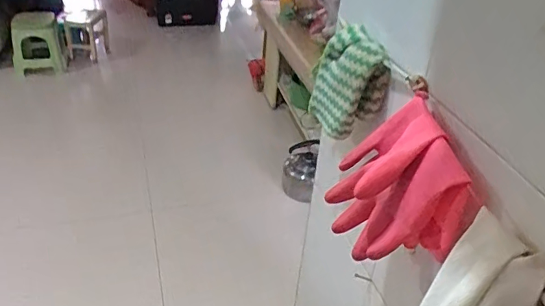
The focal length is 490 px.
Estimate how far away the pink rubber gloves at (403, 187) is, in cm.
54.3
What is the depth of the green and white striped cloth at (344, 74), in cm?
68.8
